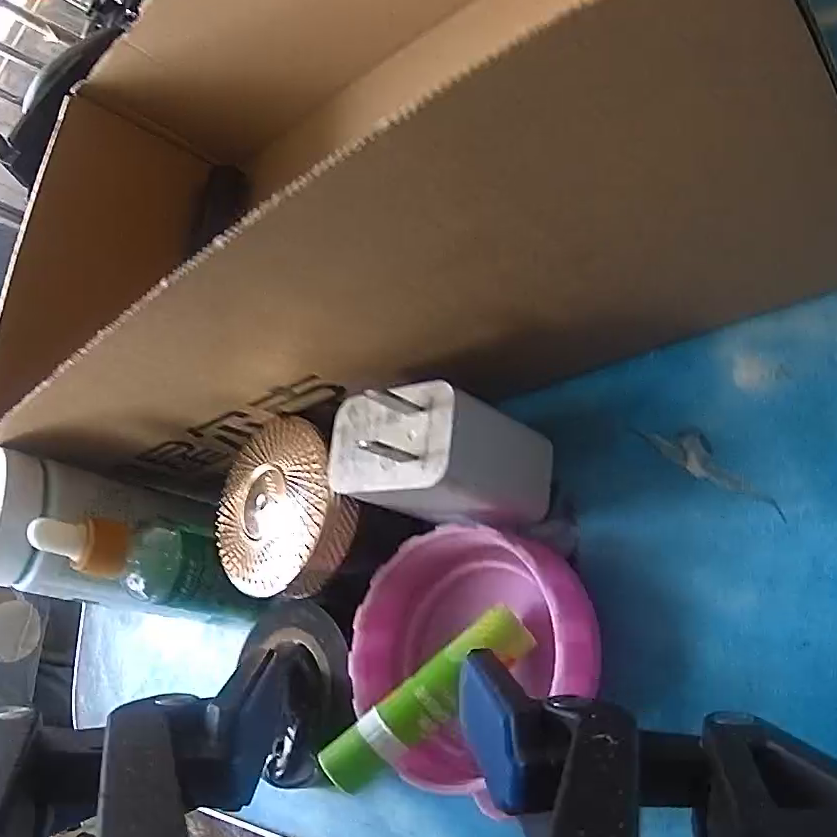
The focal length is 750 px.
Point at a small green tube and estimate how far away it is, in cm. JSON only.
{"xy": [424, 703], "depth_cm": 14.8}
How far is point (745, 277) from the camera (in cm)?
15.8
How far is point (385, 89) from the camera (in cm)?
31.9
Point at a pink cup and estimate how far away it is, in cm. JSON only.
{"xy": [446, 577], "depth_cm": 21.4}
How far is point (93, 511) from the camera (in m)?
0.273
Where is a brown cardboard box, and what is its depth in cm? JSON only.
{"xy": [535, 130], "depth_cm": 11.7}
